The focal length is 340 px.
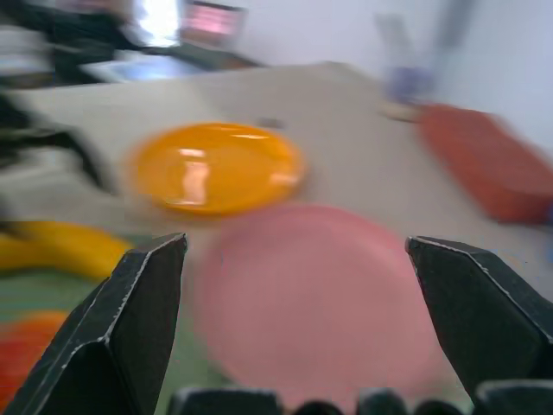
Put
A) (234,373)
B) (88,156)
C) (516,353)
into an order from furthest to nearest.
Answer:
(88,156), (234,373), (516,353)

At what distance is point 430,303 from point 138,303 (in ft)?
0.24

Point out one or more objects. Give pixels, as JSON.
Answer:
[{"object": "pink plate", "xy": [320, 286]}]

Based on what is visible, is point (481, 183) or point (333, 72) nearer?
point (481, 183)

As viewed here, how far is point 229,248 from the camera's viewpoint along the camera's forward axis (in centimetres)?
30.4

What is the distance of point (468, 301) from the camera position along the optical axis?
74mm

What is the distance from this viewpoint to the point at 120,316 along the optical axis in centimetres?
6.1

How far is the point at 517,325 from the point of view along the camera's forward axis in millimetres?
61

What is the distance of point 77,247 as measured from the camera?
0.26 metres

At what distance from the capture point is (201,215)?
351mm

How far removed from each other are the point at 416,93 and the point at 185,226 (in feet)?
1.53

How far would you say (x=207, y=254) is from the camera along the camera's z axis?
11.53 inches

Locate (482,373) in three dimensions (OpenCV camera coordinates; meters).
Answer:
(0.044, 0.034, 0.070)

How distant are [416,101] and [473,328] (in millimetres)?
603

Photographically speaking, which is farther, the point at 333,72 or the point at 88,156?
the point at 333,72

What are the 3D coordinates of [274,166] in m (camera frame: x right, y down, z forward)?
(0.003, -0.051, 0.429)

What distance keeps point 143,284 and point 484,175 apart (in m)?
0.43

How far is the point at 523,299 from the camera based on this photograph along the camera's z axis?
0.206 feet
